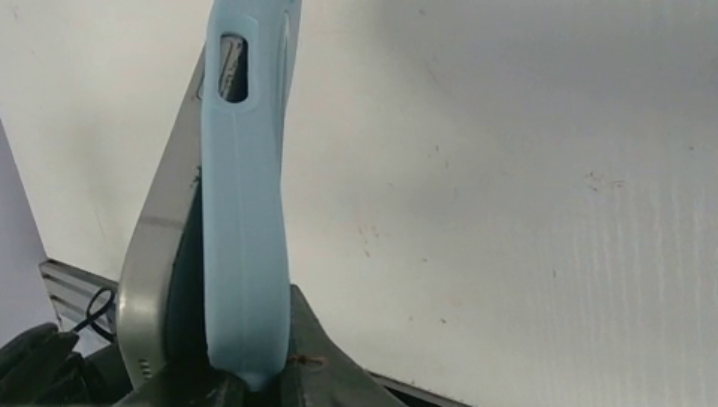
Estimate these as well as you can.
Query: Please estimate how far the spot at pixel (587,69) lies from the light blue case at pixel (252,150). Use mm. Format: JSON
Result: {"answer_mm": 143}
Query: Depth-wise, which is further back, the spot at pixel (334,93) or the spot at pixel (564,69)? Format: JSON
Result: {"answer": "spot at pixel (334,93)"}
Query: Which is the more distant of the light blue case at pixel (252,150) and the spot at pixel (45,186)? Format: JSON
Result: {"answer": "spot at pixel (45,186)"}
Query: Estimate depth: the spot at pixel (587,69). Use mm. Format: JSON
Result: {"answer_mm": 209}
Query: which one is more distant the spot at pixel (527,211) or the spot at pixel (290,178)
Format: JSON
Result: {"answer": "spot at pixel (290,178)"}
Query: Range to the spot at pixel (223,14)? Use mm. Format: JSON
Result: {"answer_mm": 113}
